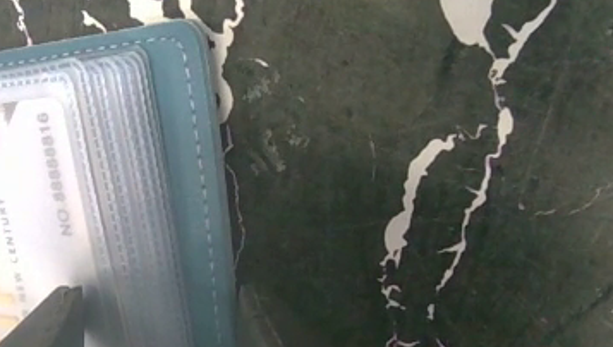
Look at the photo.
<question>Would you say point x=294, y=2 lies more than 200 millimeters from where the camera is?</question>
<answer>No</answer>
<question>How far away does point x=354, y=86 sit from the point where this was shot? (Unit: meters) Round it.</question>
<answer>It's about 0.14 meters away.</answer>
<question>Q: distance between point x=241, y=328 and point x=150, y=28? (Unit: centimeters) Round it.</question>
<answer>It comes to 6 centimeters.</answer>
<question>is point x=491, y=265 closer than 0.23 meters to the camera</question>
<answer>Yes</answer>
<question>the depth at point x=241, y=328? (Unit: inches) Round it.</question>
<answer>5 inches, roughly.</answer>
